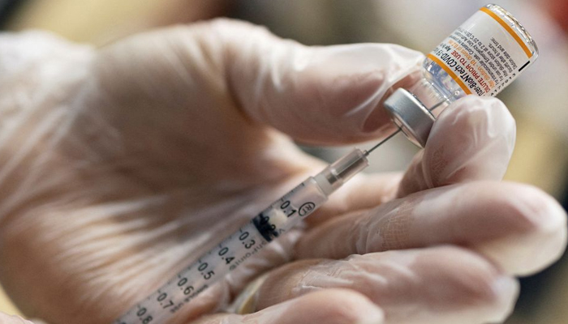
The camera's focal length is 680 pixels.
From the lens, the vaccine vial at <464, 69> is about 149 millimetres away.
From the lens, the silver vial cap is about 152 millimetres away.
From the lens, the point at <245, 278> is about 201 millimetres away.
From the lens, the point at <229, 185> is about 223 millimetres away.
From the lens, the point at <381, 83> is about 166 millimetres away.
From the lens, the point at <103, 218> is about 208 millimetres away.
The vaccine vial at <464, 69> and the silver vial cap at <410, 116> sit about 15 millimetres from each other.
